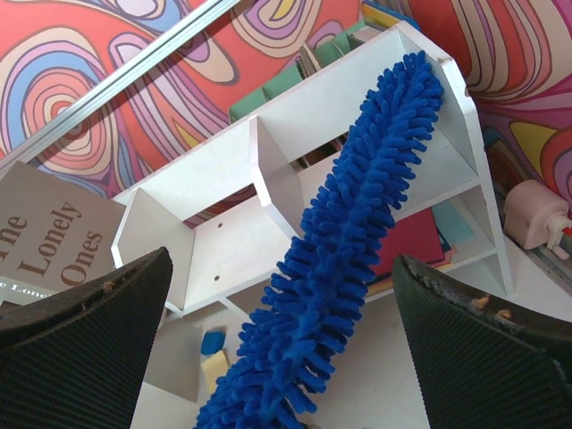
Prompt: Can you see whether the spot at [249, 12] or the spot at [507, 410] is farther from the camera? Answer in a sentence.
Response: The spot at [249, 12], it's more distant.

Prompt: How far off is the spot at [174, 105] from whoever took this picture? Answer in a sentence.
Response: The camera is 28 inches from the spot at [174, 105].

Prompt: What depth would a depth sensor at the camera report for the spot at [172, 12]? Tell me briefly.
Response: Depth: 24 inches.

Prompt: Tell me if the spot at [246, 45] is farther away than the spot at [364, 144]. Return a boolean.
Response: true

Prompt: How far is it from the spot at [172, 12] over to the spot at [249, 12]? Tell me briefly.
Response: Looks like 5 inches.

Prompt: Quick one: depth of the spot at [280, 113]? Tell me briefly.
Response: 16 inches, roughly.

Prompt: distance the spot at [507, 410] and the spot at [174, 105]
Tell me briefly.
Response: Best guess: 29 inches.

